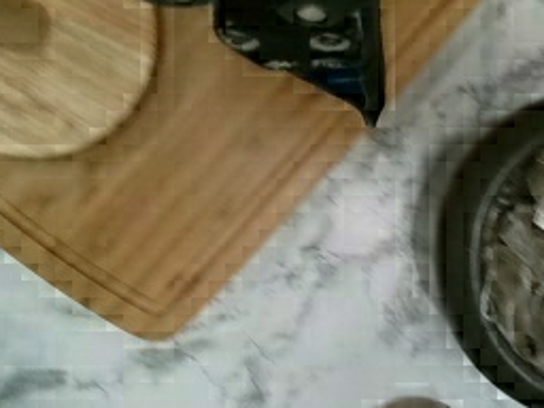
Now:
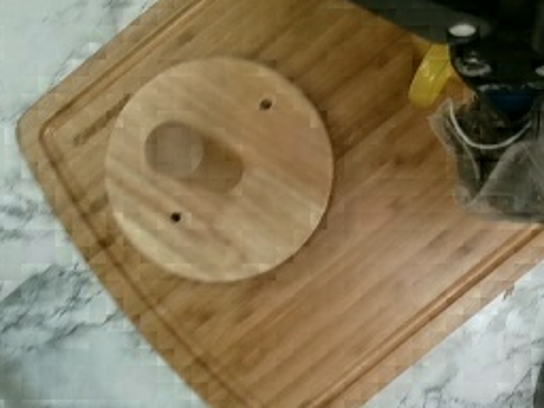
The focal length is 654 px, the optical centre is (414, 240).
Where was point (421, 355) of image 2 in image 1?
[289, 211]
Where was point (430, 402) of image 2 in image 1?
[309, 261]
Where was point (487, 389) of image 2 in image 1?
[365, 239]
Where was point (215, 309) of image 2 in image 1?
[56, 192]
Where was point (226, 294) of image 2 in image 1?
[65, 174]
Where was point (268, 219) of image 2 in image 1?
[92, 84]
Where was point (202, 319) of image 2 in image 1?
[45, 204]
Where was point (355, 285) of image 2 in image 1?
[207, 147]
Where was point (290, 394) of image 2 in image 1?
[156, 271]
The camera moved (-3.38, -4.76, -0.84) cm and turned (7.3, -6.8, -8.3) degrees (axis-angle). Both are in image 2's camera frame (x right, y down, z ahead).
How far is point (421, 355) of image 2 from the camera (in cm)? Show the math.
Match in image 1: (289, 211)
Lens distortion: small
With the camera's turn undone = (289, 211) rotated by (-7.3, 6.8, 8.3) degrees = (367, 282)
Disparity in y = 282 - 355 = -73 px
Pixels from centre = 282 - 240 = 42 px
Depth = (focal length · move down - pixels from centre · move ahead) / disparity = (654 · (-4.76) - 42 · (-0.84)) / (-73) = (-3113.04 - (-35.28)) / (-73) = -3077.76 / (-73) = 42.2 cm
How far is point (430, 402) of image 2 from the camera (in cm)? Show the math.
Match in image 1: (309, 261)
Lens distortion: small
With the camera's turn undone = (309, 261) rotated by (-7.3, 6.8, 8.3) degrees = (379, 334)
Disparity in y = 334 - 402 = -68 px
Pixels from centre = 334 - 240 = 94 px
Depth = (focal length · move down - pixels from centre · move ahead) / disparity = (654 · (-4.76) - 94 · (-0.84)) / (-68) = (-3113.04 - (-78.96)) / (-68) = -3034.08 / (-68) = 44.6 cm
